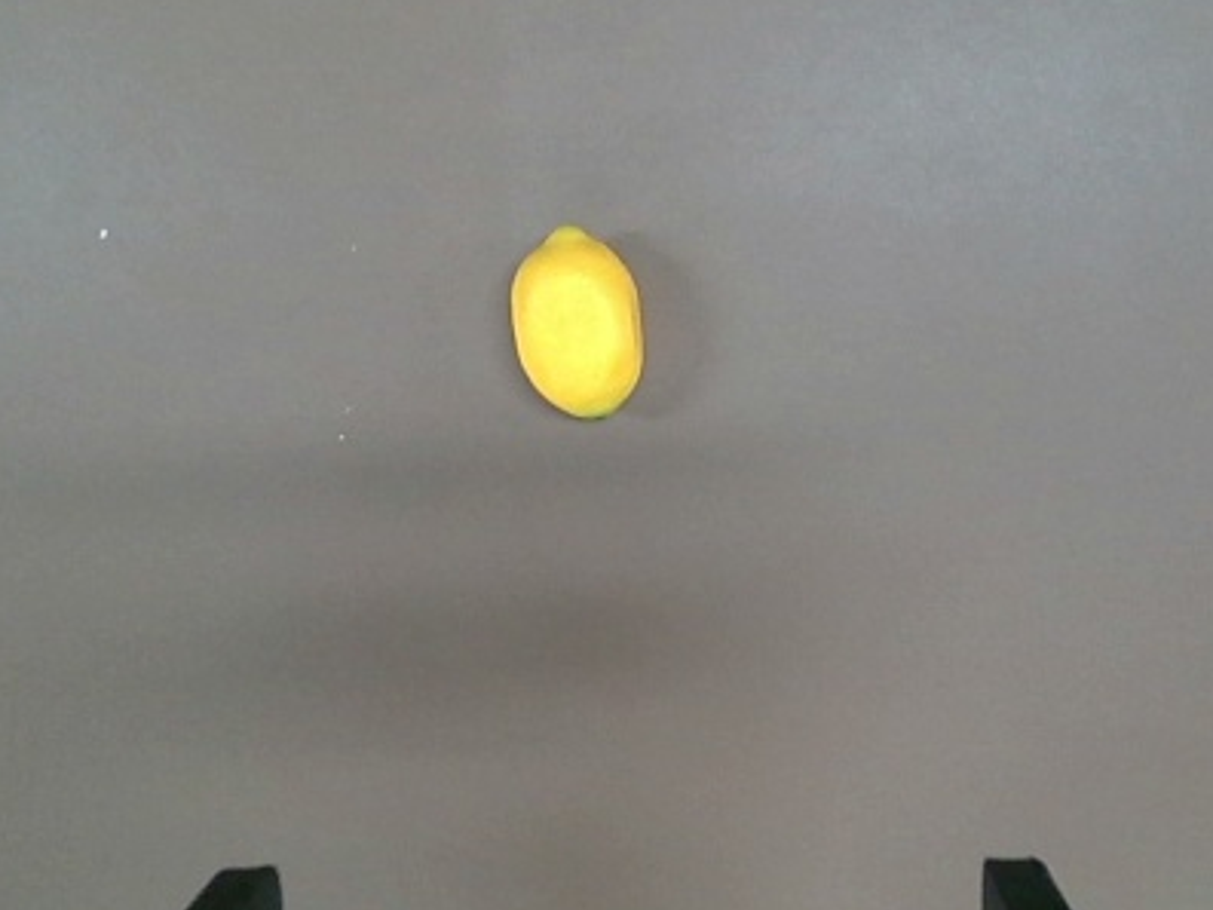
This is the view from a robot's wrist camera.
**Question:** The lemon: how long?
**Answer:** 9 cm

**Question:** Planning a pinch grasp on the lemon: how wide is it?
**Answer:** 6 cm

